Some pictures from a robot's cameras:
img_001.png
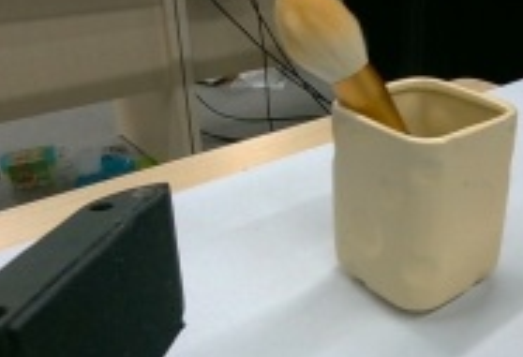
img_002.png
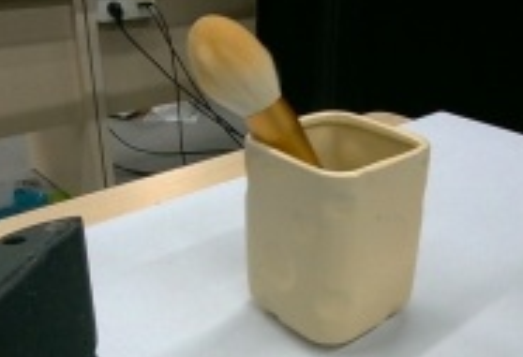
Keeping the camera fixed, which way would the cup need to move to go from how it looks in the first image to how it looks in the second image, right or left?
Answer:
Left
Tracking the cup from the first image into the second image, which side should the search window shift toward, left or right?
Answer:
Left
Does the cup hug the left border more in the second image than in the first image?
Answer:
Yes
